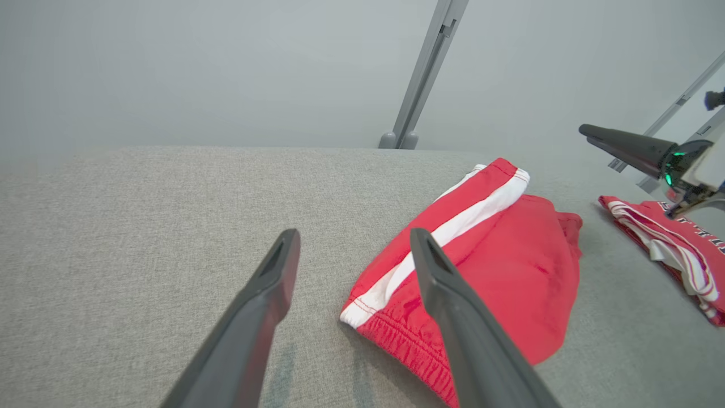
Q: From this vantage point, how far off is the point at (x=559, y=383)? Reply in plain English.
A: Roughly 20.9 cm.
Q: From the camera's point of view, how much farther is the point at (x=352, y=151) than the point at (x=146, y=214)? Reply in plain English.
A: About 15.8 cm further away.
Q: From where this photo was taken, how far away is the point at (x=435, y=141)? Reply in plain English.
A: Maybe 80.8 cm.
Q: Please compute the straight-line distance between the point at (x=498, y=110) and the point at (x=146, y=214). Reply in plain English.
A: 82.6 cm or so.
